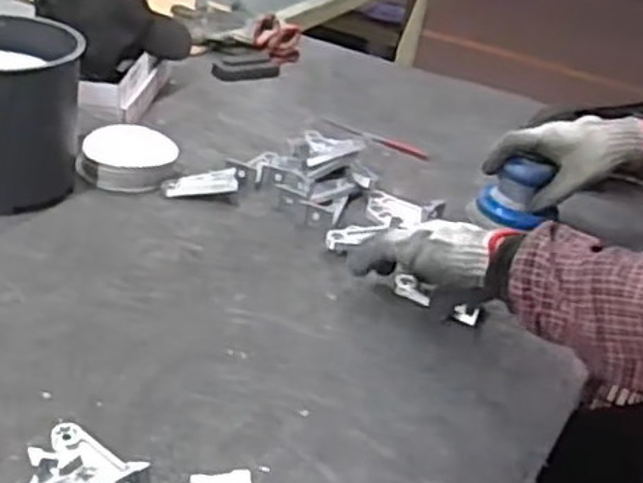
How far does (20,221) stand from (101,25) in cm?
33.7

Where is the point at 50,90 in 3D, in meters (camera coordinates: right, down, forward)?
(-0.293, -0.163, 0.913)

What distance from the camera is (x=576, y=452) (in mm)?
1176

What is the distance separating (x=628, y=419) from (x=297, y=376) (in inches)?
21.70

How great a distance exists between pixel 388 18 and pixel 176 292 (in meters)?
1.986

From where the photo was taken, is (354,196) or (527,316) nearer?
(527,316)

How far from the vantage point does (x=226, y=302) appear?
2.862ft

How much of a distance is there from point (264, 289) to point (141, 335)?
0.164 metres

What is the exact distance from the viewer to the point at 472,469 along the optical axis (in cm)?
71.3

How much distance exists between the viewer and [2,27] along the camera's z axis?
3.249ft

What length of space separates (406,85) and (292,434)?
3.089ft

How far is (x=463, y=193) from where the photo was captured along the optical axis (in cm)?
113.5

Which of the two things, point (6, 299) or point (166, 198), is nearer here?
point (6, 299)

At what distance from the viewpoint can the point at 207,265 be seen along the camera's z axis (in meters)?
0.919

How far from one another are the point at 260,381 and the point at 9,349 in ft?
0.756

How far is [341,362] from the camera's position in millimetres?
818

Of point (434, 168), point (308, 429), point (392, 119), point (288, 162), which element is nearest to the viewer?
point (308, 429)

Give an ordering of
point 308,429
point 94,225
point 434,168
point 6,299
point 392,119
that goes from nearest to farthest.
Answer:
point 308,429, point 6,299, point 94,225, point 434,168, point 392,119

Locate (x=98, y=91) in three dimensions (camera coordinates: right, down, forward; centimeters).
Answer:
(-29.3, -19.6, 111.4)

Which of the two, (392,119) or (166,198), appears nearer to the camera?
(166,198)

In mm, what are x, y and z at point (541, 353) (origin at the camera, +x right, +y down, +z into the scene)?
(213, 111, 857)

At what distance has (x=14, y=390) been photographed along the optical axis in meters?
0.698

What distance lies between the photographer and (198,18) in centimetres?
153.0
